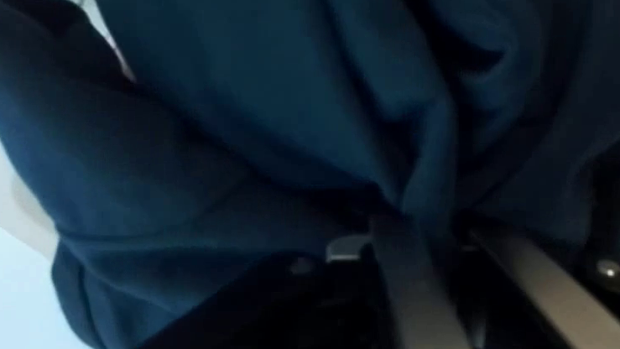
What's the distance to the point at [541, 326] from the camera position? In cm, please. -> Somewhere near 10.3 cm.
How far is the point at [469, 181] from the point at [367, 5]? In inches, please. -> Around 1.9 in, point to point.
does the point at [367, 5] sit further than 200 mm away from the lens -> no
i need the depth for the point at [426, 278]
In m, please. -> Looks like 0.111 m.
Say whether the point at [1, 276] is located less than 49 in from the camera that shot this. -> yes
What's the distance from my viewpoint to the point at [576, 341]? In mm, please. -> Close to 94 mm.
